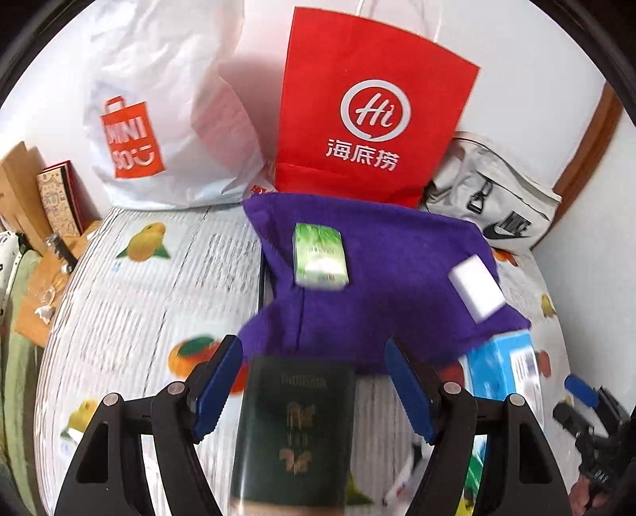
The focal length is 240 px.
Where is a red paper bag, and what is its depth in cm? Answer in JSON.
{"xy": [370, 111], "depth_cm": 23.7}
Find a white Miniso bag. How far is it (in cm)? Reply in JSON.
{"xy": [159, 119], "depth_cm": 16.1}
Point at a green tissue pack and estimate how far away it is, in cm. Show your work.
Location: (320, 255)
Endpoints: (293, 257), (345, 256)
Size in the image = sqrt((345 - 293)**2 + (257 - 256)**2) = 52 px
Real size ~ 5.7 cm
Distance from the camera = focal length * real size / size in the image = 240 * 5.7 / 52 = 26.3 cm
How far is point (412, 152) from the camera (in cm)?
27.6
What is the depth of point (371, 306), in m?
0.265
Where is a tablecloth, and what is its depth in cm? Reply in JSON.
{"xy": [131, 302], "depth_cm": 21.6}
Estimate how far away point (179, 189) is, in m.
0.250
